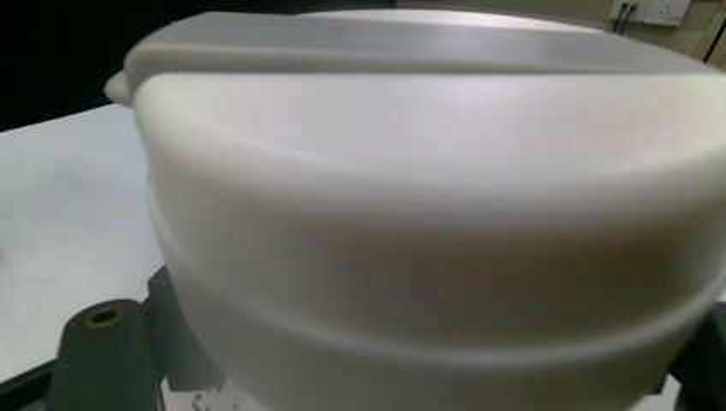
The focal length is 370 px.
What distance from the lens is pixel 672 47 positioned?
1031mm

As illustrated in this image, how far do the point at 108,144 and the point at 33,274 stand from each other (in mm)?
154

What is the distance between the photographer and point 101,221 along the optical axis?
0.236 m

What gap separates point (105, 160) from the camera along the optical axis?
0.974ft

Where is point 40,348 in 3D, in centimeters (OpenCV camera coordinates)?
(-14.3, 6.3, 16.4)

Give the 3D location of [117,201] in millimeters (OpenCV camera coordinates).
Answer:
(-168, -4, 253)

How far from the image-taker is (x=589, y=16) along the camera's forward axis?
1.113 metres

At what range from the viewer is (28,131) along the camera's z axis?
34.2cm

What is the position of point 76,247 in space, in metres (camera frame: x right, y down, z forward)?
(-0.168, 0.024, 0.216)

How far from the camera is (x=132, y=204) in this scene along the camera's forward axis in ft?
0.819

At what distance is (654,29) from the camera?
1.035 metres

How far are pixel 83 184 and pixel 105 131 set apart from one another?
0.094 metres

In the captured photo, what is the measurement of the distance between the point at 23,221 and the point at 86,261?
71 mm

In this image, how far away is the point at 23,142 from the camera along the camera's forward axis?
321mm

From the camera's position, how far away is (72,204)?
0.819ft
